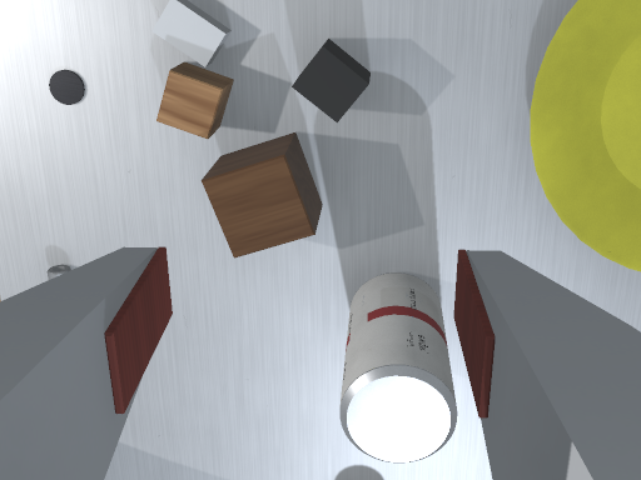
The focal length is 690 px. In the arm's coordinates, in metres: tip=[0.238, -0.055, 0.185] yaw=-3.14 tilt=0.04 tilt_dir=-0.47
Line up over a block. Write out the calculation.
Block: at (332, 80)
Spot straight below the gripper: (357, 81)
Gap right in the image ~ -0.014 m
Gap up in the image ~ 0.000 m
Image right, in the arm's axes = (cos(yaw), sin(yaw)) = (cos(-3.14), sin(-3.14)) = (-1.000, -0.002)
Image up, in the arm's axes = (-sin(yaw), cos(yaw)) = (0.002, -1.000)
Move = gap right * image right + gap up * image up = -0.014 * (-1.000, -0.002) + 0.000 * (0.002, -1.000) = (0.014, 0.000) m
New position = tip + move = (0.238, -0.055) + (0.014, 0.000) = (0.252, -0.055) m
Length of the move = sqrt(0.014**2 + 0.000**2) = 0.014 m
Already lined up (within 0.02 m)? 0.014 < 0.02, so yes
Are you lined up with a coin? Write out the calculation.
Coin: at (66, 86)
Spot straight below the gripper: (357, 81)
Gap right in the image ~ -0.192 m
Gap up in the image ~ -0.013 m
Image right, in the arm's axes = (cos(yaw), sin(yaw)) = (cos(-3.14), sin(-3.14)) = (-1.000, -0.002)
Image up, in the arm's axes = (-sin(yaw), cos(yaw)) = (0.002, -1.000)
Move = gap right * image right + gap up * image up = -0.192 * (-1.000, -0.002) + (-0.013) * (0.002, -1.000) = (0.192, 0.013) m
New position = tip + move = (0.238, -0.055) + (0.192, 0.013) = (0.430, -0.042) m
Length of the move = sqrt(0.192**2 + 0.013**2) = 0.192 m
Lined up (within 0.02 m)? 0.192 >= 0.02, so no
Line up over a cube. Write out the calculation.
Cube: at (263, 195)
Spot straight below the gripper: (357, 81)
Gap right in the image ~ -0.055 m
Gap up in the image ~ -0.067 m
Image right, in the arm's axes = (cos(yaw), sin(yaw)) = (cos(-3.14), sin(-3.14)) = (-1.000, -0.002)
Image up, in the arm's axes = (-sin(yaw), cos(yaw)) = (0.002, -1.000)
Move = gap right * image right + gap up * image up = -0.055 * (-1.000, -0.002) + (-0.067) * (0.002, -1.000) = (0.055, 0.067) m
New position = tip + move = (0.238, -0.055) + (0.055, 0.067) = (0.293, 0.012) m
Length of the move = sqrt(0.055**2 + 0.067**2) = 0.087 m
Already lined up (within 0.02 m)? 0.087 >= 0.02, so no
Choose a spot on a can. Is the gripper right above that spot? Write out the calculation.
Can: at (397, 371)
Spot straight below the gripper: (357, 81)
Gap right in the image ~ 0.027 m
Gap up in the image ~ -0.143 m
Image right, in the arm's axes = (cos(yaw), sin(yaw)) = (cos(-3.14), sin(-3.14)) = (-1.000, -0.002)
Image up, in the arm's axes = (-sin(yaw), cos(yaw)) = (0.002, -1.000)
Move = gap right * image right + gap up * image up = 0.027 * (-1.000, -0.002) + (-0.143) * (0.002, -1.000) = (-0.027, 0.143) m
New position = tip + move = (0.238, -0.055) + (-0.027, 0.143) = (0.211, 0.088) m
Length of the move = sqrt((-0.027)**2 + 0.143**2) = 0.146 m
Lined up (within 0.02 m)? 0.146 >= 0.02, so no
